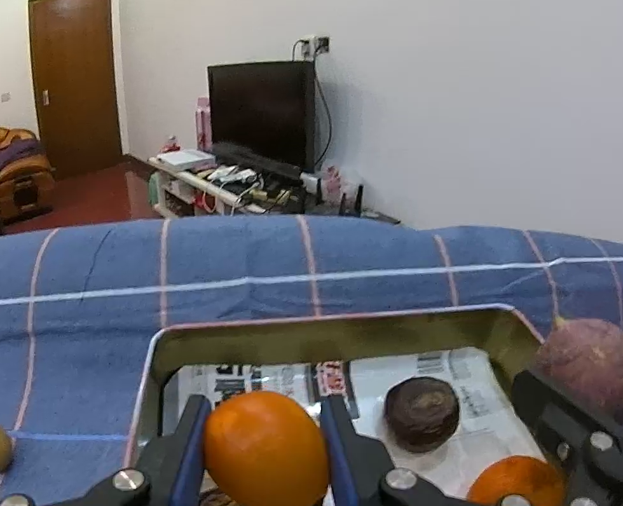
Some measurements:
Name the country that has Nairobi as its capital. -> Nairobi is the capital of Kenya.
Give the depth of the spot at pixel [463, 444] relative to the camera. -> around 17.2 centimeters
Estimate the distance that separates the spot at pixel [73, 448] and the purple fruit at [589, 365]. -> around 22.5 centimeters
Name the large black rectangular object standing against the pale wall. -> It is a flat-screen television.
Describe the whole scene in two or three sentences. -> A gripper holds a round orange fruit over a metal tray lined with newspaper, with more produce in and around the tray. The tray sits on a blue cloth with white and pinkish stripes. Behind it is a room with a television on a cluttered low stand, a brown door and part of a brown armchair.
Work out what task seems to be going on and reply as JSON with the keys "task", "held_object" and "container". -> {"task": "moving fruit into or out of a tray", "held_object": "round orange fruit", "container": "newspaper-lined metal tray"}
